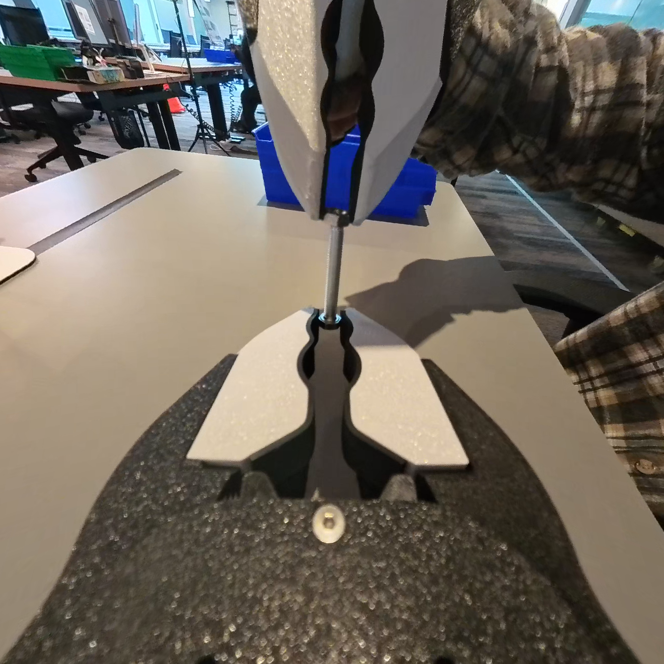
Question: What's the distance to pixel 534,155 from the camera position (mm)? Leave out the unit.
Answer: 255

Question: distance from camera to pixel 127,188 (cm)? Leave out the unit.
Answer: 49.4

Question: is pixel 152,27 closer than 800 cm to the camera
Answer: Yes

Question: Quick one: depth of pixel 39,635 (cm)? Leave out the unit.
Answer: 4.0

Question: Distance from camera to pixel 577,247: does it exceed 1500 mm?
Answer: Yes

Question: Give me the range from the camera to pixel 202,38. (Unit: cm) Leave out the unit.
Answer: 436.4

